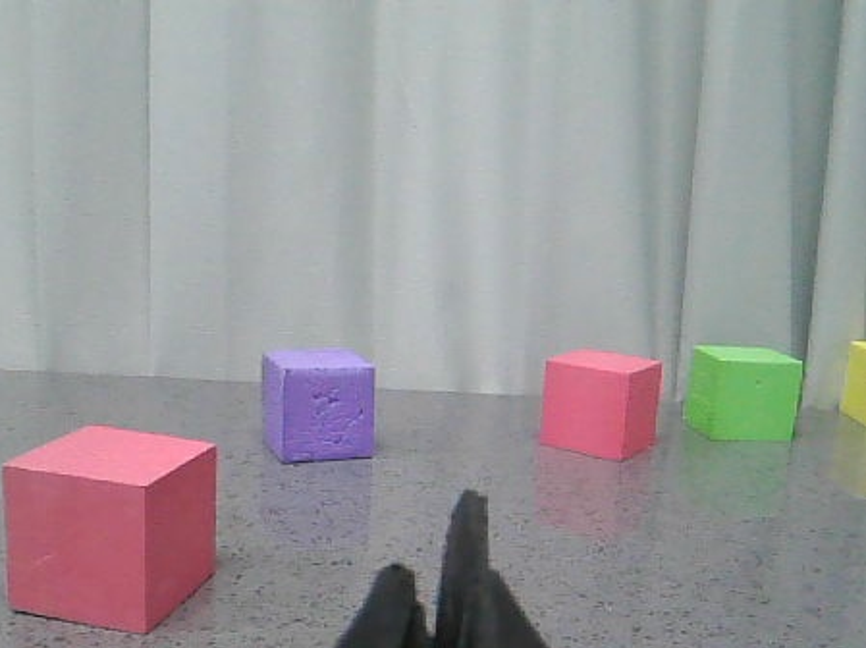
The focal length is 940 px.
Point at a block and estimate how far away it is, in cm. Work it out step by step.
Pixel: (110, 506)
Endpoints: (7, 527), (215, 531)
Apparent span = sqrt((215 - 7)^2 + (531 - 527)^2) = 208 px
Actual span: about 8.1 cm
Depth = focal length * actual span / apparent span = 940 * 8.1 / 208 = 36.6 cm
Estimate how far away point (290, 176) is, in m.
0.749
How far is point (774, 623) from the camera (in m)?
0.404
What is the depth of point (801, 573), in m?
0.459
